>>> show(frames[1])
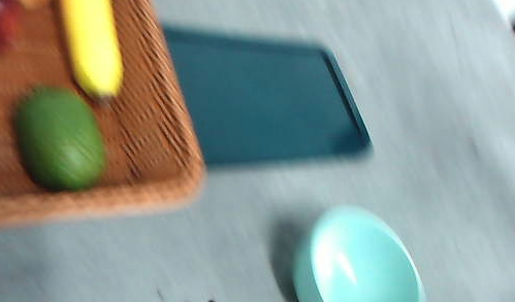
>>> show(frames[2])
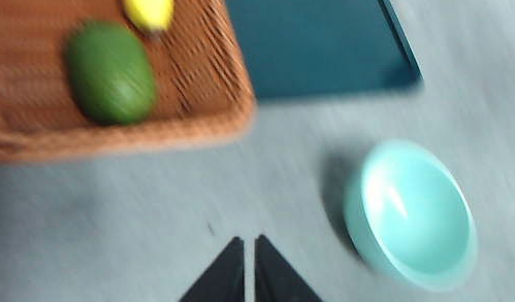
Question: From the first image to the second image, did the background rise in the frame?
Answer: yes

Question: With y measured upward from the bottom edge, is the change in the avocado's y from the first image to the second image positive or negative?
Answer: positive

